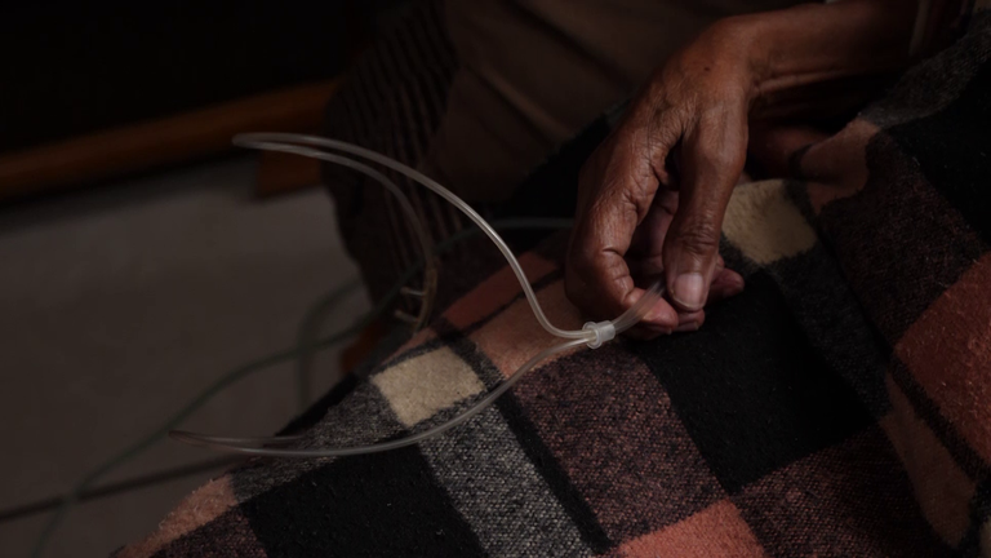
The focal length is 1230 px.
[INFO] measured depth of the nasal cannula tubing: 55.4 cm.
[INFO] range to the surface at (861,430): 54.0 cm.
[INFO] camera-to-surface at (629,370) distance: 54.7 cm.
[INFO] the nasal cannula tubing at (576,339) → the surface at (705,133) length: 11.5 cm.
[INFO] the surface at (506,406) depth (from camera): 54.6 cm.
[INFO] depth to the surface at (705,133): 57.6 cm.
